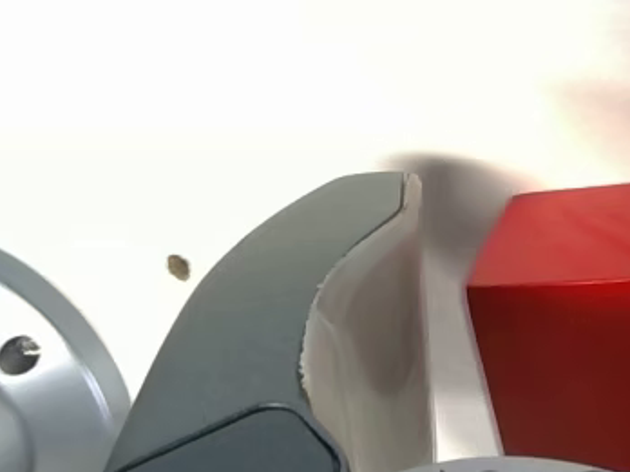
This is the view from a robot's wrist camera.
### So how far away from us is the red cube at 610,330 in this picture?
10.9 cm

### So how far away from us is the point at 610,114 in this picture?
13.3 cm

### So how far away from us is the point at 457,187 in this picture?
15.6 cm

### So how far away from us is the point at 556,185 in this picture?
14.5 cm

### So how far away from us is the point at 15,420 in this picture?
23.3 cm

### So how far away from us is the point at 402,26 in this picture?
14.5 cm

